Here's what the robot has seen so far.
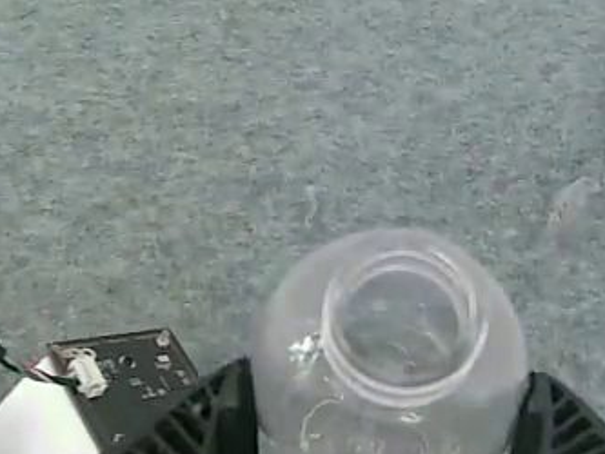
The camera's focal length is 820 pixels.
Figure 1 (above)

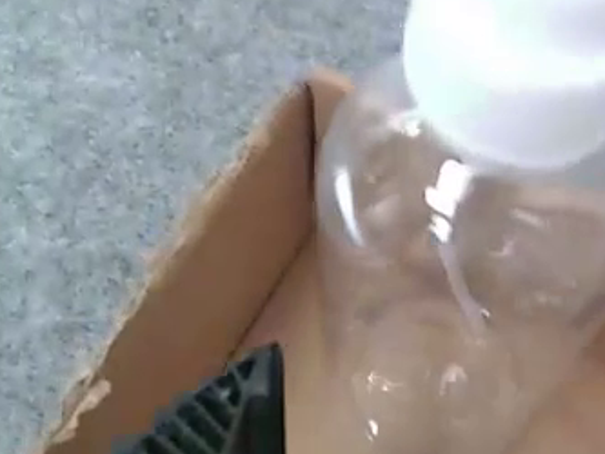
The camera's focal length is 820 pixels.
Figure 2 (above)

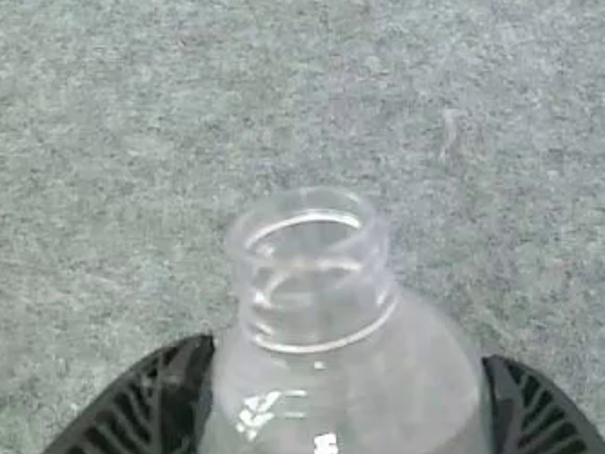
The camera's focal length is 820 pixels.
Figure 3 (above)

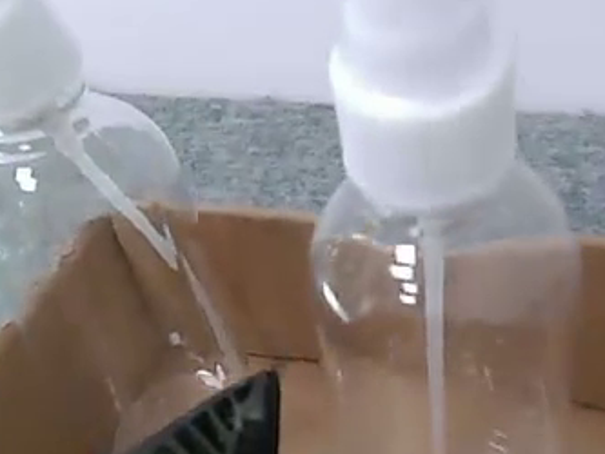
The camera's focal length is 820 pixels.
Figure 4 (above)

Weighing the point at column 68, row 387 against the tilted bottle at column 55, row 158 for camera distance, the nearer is the tilted bottle at column 55, row 158.
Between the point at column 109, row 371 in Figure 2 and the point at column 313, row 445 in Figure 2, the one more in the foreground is the point at column 109, row 371 in Figure 2.
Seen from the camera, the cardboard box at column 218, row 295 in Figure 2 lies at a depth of 16.0 centimetres.
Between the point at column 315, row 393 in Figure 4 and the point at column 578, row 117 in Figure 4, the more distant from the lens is the point at column 578, row 117 in Figure 4.
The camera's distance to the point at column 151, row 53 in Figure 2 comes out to 22.6 centimetres.
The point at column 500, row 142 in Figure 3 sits 36.7 centimetres from the camera.
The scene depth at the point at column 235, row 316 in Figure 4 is 22.2 centimetres.
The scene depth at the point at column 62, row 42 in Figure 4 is 14.6 centimetres.
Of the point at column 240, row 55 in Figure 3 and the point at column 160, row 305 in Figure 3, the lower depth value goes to the point at column 160, row 305 in Figure 3.
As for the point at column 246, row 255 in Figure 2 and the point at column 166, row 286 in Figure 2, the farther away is the point at column 246, row 255 in Figure 2.
